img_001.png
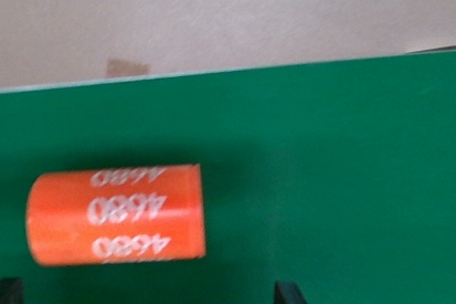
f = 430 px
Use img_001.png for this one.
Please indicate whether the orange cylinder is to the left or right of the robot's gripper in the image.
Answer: left
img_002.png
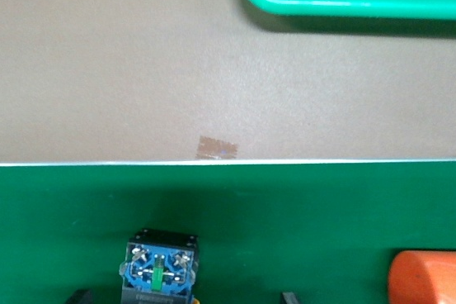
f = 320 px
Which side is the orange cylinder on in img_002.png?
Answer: right
